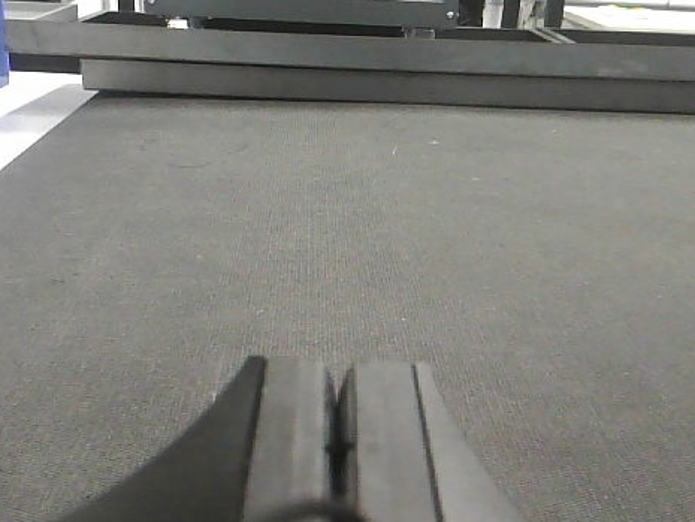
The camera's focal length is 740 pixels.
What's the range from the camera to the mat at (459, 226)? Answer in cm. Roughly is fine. 59 centimeters
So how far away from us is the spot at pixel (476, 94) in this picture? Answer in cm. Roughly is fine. 99 centimeters
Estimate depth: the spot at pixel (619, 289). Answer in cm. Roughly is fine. 50 centimeters
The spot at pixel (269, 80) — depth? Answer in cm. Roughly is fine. 96 centimeters
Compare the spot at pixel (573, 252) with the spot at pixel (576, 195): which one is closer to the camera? the spot at pixel (573, 252)
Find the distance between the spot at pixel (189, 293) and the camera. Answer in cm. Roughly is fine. 46 centimeters
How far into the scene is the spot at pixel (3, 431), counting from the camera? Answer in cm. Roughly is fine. 33 centimeters
